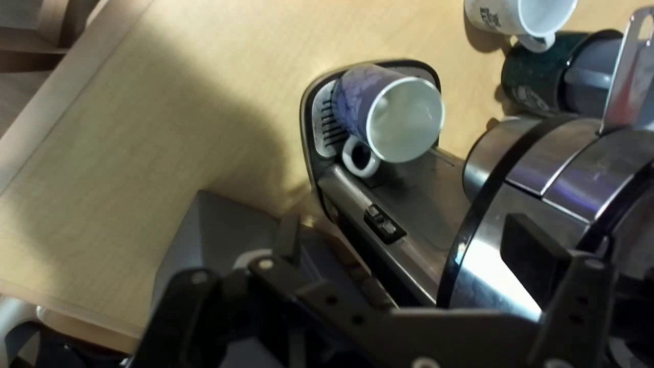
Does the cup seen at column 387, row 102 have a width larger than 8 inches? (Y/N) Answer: N
